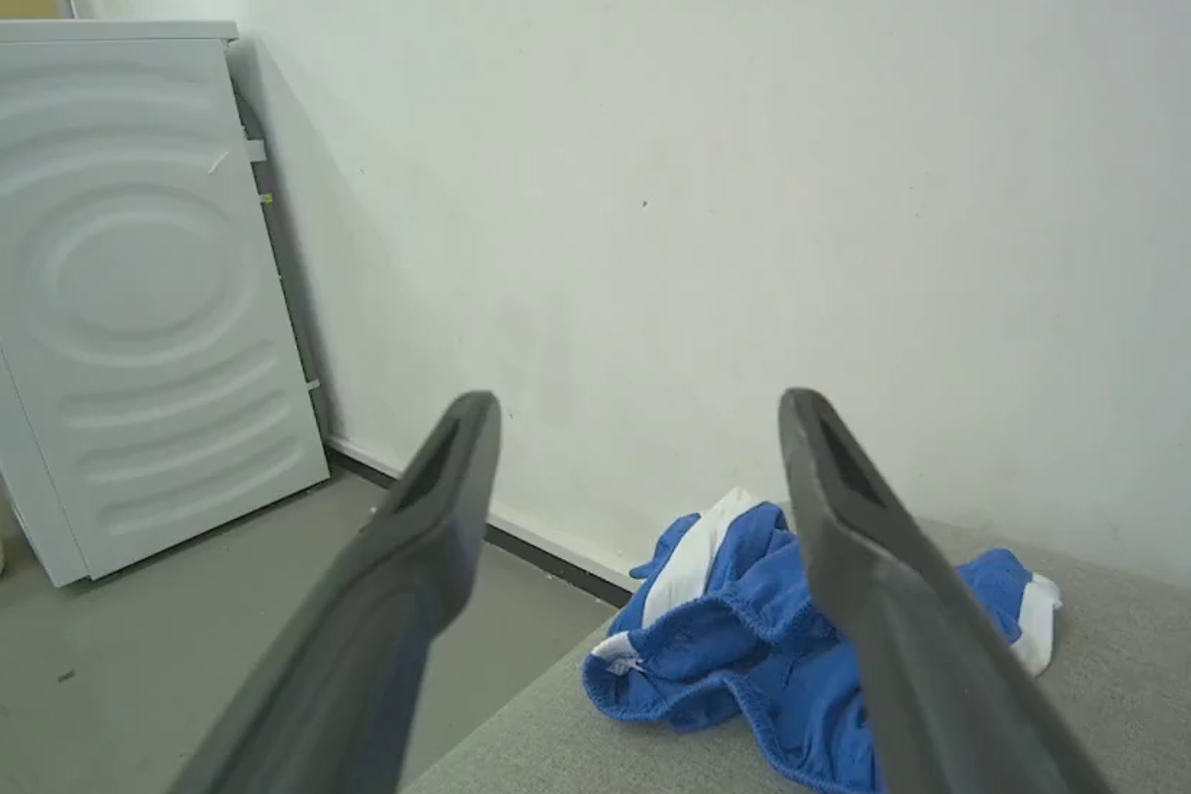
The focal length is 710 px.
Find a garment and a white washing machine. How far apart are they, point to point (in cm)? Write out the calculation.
Garment: pixel (741, 644), depth: about 34.3 cm
White washing machine: pixel (90, 299), depth: about 97.5 cm
Offset across the image: about 86.1 cm
Depth offset = 97.5 - 34.3 = 63.2 cm
Total distance = sqrt(offset across the image^2 + depth offset^2) = sqrt(86.1^2 + 63.2^2) = 106.8 cm
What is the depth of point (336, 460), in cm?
140.1
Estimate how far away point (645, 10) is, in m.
0.645
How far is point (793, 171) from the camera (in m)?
0.610
